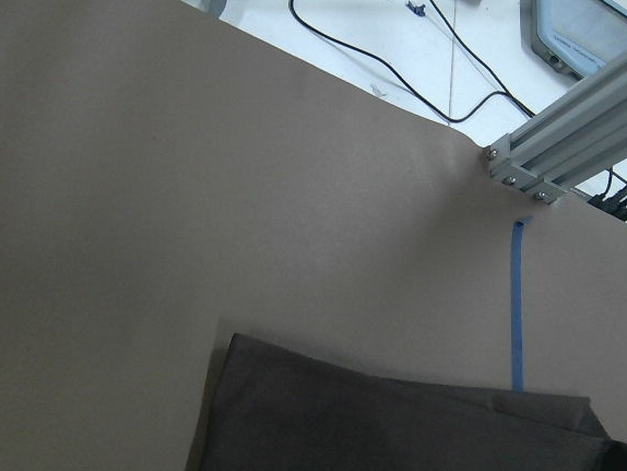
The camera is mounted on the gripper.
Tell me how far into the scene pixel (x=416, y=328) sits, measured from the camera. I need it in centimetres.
33.0 cm

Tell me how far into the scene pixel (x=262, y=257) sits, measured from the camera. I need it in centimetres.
30.1 cm

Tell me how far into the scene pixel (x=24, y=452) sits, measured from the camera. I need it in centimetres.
21.5 cm

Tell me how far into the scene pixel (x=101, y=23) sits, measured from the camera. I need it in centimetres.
31.5 cm

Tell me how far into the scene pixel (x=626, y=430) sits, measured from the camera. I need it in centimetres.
37.6 cm

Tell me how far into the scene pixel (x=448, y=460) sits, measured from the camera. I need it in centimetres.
30.2 cm

